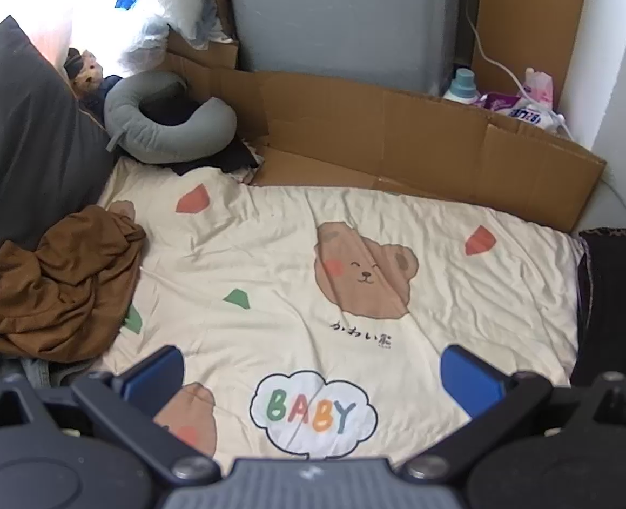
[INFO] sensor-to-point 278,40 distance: 73.9 centimeters
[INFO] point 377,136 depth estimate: 77.8 centimeters
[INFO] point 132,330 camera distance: 62.0 centimeters
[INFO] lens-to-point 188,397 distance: 55.8 centimeters
